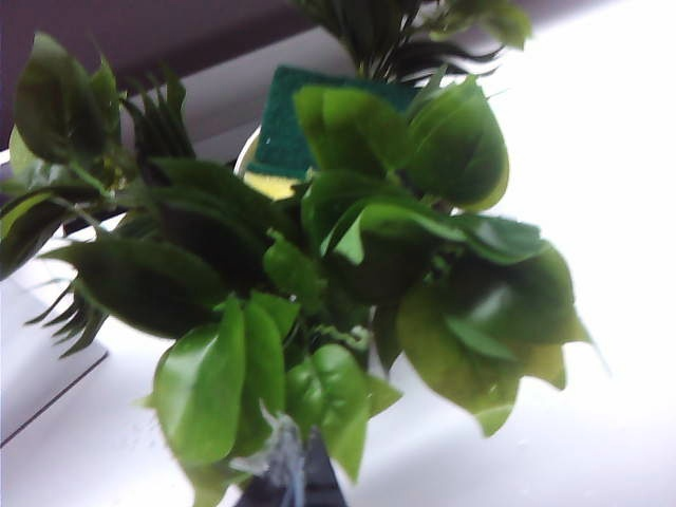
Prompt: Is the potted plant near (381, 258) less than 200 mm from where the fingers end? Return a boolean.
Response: true

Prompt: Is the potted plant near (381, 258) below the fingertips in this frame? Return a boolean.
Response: false

